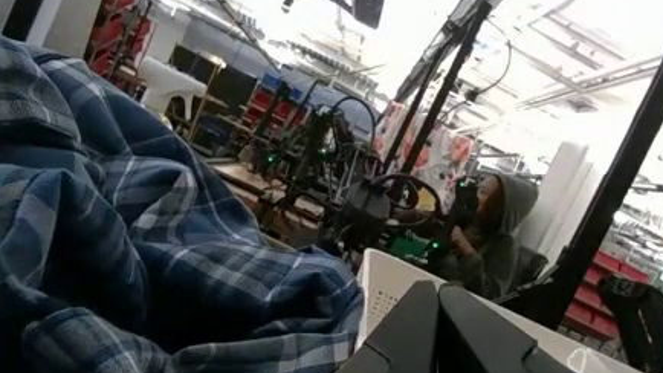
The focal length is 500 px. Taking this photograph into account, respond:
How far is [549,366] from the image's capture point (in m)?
0.06

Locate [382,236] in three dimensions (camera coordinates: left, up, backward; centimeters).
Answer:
(-7.2, -6.8, -67.2)

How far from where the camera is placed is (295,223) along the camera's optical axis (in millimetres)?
1889

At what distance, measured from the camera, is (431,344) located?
0.07 meters

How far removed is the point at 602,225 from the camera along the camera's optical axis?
0.76 meters

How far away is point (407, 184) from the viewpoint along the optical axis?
0.76 m

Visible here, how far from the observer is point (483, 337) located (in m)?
0.07

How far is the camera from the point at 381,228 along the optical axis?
0.65 m

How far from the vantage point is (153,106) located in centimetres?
72.4

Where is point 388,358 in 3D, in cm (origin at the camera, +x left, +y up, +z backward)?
(-0.8, -2.4, -6.7)

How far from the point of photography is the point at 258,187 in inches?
84.24
